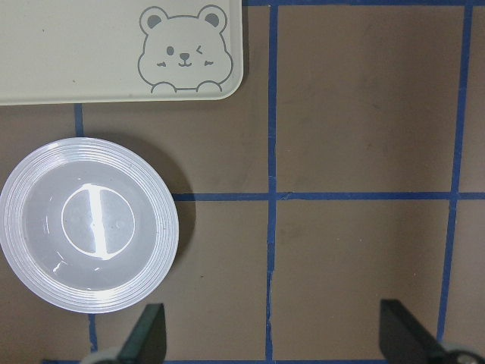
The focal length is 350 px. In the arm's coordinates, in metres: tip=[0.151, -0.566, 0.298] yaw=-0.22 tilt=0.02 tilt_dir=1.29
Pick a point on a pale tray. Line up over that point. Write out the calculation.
Pale tray: pixel (75, 52)
Spot straight below the gripper: (253, 206)
Gap right in the image ≈ -0.212 m
Gap up in the image ≈ 0.196 m
Image right, in the arm's axes = (cos(yaw), sin(yaw)) = (cos(-0.22), sin(-0.22)) = (0.976, -0.218)
Image up, in the arm's axes = (-sin(yaw), cos(yaw)) = (0.218, 0.976)
Move = gap right × image right + gap up × image up = -0.212 × (0.976, -0.218) + 0.196 × (0.218, 0.976) = (-0.164, 0.238) m
Goal = tip + move = (0.151, -0.566) + (-0.164, 0.238) = (-0.013, -0.328) m
Length of the move = √((-0.164)² + 0.238²) = 0.289 m
Lined up already (within 0.02 m)? 0.289 ≥ 0.02, so no
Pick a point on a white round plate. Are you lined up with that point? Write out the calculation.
White round plate: pixel (88, 224)
Spot straight below the gripper: (253, 206)
Gap right in the image ≈ -0.215 m
Gap up in the image ≈ -0.017 m
Image right, in the arm's axes = (cos(yaw), sin(yaw)) = (cos(-0.22), sin(-0.22)) = (0.976, -0.218)
Image up, in the arm's axes = (-sin(yaw), cos(yaw)) = (0.218, 0.976)
Move = gap right × image right + gap up × image up = -0.215 × (0.976, -0.218) + (-0.017) × (0.218, 0.976) = (-0.214, 0.030) m
Goal = tip + move = (0.151, -0.566) + (-0.214, 0.030) = (-0.063, -0.536) m
Length of the move = √((-0.214)² + 0.030²) = 0.216 m
Lined up (within 0.02 m)? 0.216 ≥ 0.02, so no
